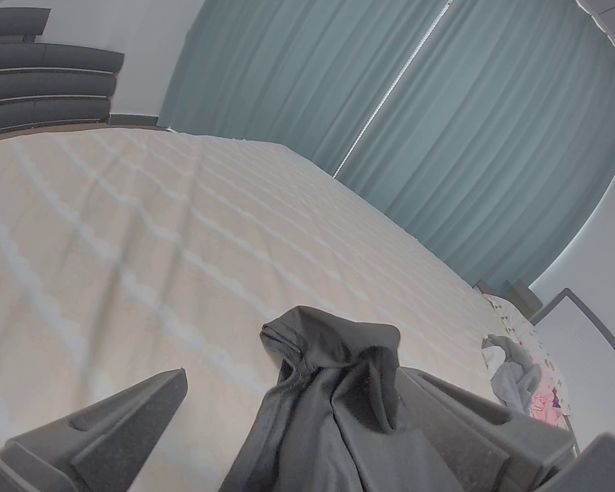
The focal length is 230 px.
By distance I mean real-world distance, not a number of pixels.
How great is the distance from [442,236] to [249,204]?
4.724 feet

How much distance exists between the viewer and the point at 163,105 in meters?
1.580

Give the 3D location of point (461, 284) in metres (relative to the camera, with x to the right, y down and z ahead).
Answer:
(0.761, 0.176, 1.003)

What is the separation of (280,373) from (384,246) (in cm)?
57.7

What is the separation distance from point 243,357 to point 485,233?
1.728 m

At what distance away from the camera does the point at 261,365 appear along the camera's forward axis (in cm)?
17.7

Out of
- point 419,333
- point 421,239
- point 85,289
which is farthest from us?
point 421,239

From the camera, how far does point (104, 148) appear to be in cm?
29.1

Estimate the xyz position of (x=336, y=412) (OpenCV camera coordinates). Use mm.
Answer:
(27, 142, 168)

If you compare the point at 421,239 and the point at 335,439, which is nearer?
the point at 335,439

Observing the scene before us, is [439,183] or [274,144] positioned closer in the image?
[274,144]

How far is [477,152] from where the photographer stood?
1183 millimetres

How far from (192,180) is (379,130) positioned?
50.81 inches

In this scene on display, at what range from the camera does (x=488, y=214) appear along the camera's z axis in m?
1.290

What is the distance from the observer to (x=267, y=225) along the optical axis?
377 millimetres

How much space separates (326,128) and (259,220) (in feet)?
4.107

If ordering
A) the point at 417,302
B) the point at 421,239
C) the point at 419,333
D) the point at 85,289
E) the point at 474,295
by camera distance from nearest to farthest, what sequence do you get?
1. the point at 85,289
2. the point at 419,333
3. the point at 417,302
4. the point at 474,295
5. the point at 421,239

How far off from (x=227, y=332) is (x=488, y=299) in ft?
5.080

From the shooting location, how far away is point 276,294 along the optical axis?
258 millimetres

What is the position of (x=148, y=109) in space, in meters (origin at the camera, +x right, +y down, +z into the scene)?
(-1.288, -1.164, 1.483)

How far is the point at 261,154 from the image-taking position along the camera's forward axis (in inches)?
30.72

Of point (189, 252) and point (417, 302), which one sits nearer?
point (189, 252)

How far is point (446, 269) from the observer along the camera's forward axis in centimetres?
104.8
